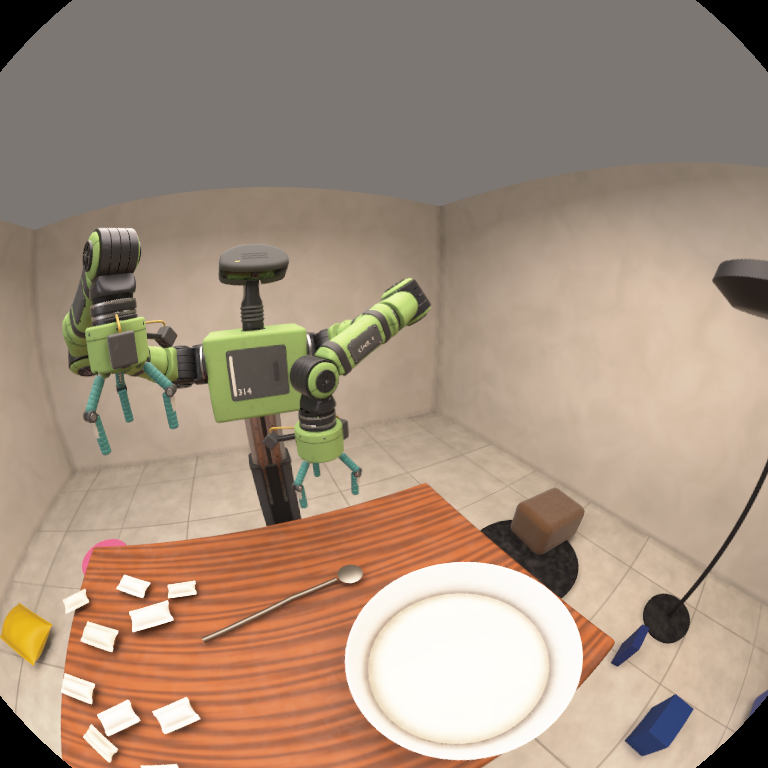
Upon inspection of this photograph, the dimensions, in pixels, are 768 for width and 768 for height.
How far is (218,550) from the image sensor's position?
71.8 centimetres

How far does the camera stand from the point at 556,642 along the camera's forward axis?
0.368m

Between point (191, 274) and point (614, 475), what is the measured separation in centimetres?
374.8

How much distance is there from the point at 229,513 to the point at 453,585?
185.5 centimetres

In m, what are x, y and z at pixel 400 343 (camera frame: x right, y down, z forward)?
(0.180, -0.441, 3.224)

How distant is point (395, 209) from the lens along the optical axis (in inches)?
108.51

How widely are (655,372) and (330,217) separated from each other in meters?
2.935

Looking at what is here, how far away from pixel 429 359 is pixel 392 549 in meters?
2.826

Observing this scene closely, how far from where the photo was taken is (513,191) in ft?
6.766

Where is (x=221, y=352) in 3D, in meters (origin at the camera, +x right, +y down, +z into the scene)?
(-0.399, -0.077, 0.656)

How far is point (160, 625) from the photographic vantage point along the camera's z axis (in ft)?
1.367

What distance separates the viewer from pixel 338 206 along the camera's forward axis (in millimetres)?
2499

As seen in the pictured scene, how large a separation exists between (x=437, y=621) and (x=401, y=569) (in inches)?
9.77

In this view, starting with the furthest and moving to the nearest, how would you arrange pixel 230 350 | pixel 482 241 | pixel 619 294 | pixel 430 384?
pixel 430 384
pixel 482 241
pixel 619 294
pixel 230 350

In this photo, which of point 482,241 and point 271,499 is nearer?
point 271,499

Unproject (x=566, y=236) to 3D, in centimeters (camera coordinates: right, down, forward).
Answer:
(136.9, -110.6, 175.5)

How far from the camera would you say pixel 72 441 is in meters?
1.789

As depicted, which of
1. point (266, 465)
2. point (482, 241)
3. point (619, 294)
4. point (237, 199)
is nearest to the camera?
point (266, 465)

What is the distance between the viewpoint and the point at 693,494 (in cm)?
106.1

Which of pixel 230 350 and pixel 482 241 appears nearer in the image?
pixel 230 350

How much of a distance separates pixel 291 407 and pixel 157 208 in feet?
8.332

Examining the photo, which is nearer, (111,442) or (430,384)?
(111,442)

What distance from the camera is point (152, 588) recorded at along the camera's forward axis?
1.689 ft
